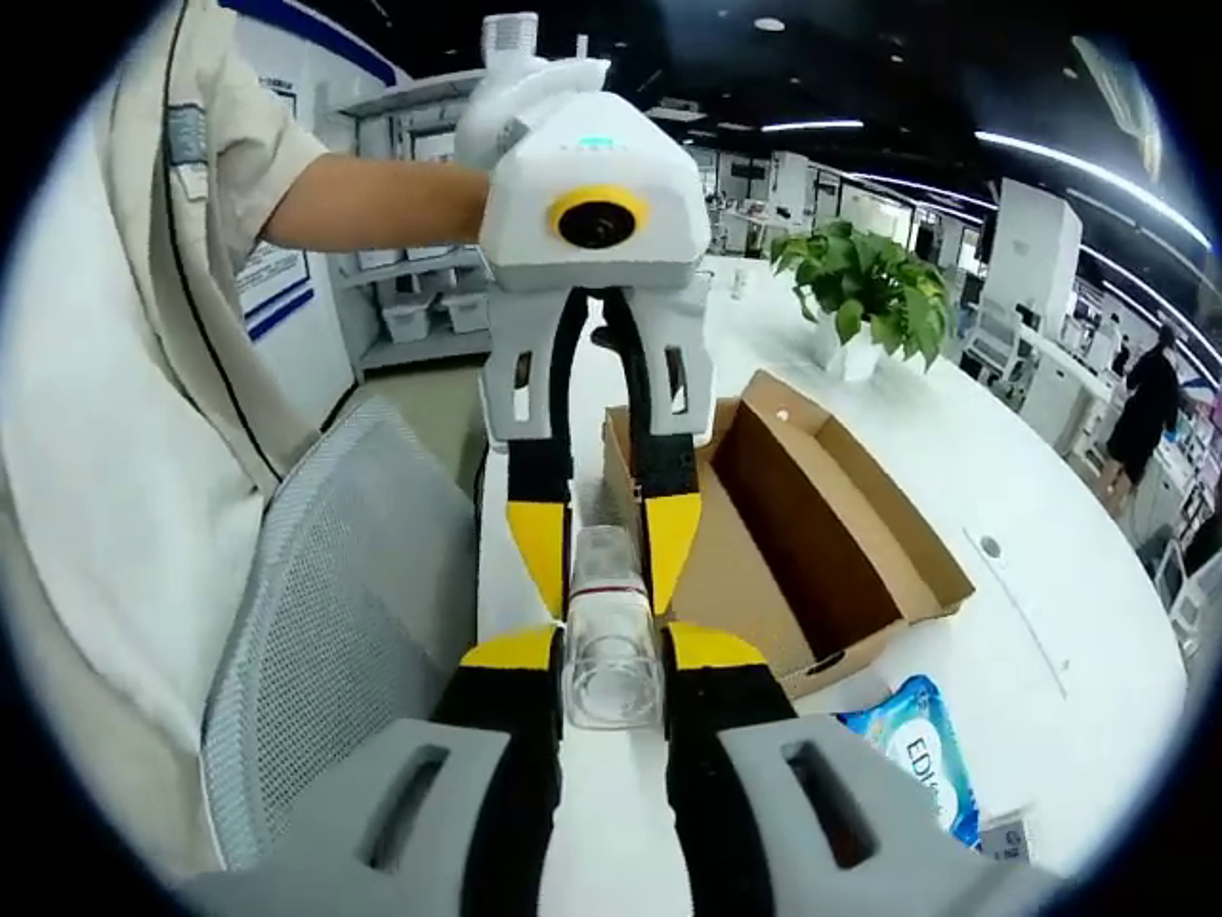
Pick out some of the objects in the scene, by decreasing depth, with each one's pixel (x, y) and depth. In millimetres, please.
small white box: [428, 148], 2640 mm
small white box: [468, 312], 2397 mm
metal shelf: [442, 342], 2389 mm
small white box: [405, 321], 2288 mm
metal shelf: [466, 256], 2092 mm
small white box: [365, 258], 1928 mm
green potted plant: [865, 295], 540 mm
brown cardboard box: [804, 549], 317 mm
gray mesh chair: [358, 612], 224 mm

